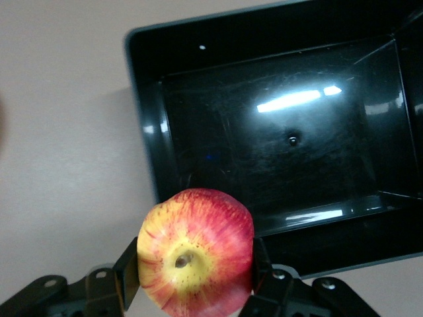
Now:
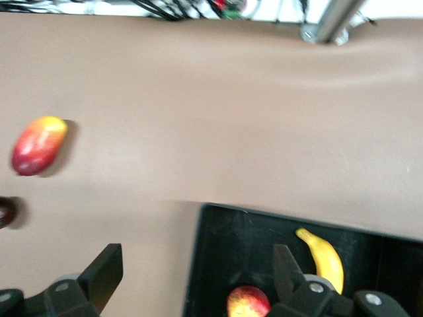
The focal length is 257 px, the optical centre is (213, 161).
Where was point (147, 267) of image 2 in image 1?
[105, 197]
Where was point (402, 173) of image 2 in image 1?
out of view
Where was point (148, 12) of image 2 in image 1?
out of view
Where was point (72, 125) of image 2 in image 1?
out of view
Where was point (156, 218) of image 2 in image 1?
[92, 128]
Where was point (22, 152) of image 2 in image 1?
out of view
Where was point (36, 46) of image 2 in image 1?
out of view
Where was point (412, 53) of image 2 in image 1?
out of view
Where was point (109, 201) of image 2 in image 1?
[16, 130]
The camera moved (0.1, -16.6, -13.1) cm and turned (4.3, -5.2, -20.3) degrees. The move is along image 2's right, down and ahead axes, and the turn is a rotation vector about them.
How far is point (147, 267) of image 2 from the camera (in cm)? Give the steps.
Match in image 1: (105, 197)
Lens distortion: small
With the camera's turn undone = (105, 197) rotated by (-4.3, 5.2, 20.3) degrees = (122, 180)
Disparity in y = 180 - 267 = -87 px
Pixels from centre = 180 - 161 = 19 px
Depth = (focal length · move down - pixels from centre · move ahead) / disparity = (257 · (-16.6) - 19 · (-13.1)) / (-87) = (-4266.2 - (-248.9)) / (-87) = -4017.3 / (-87) = 46.2 cm
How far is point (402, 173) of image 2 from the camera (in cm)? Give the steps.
Match in image 1: out of view, so can't triangulate
Depth by eye ≈ 44.0 cm
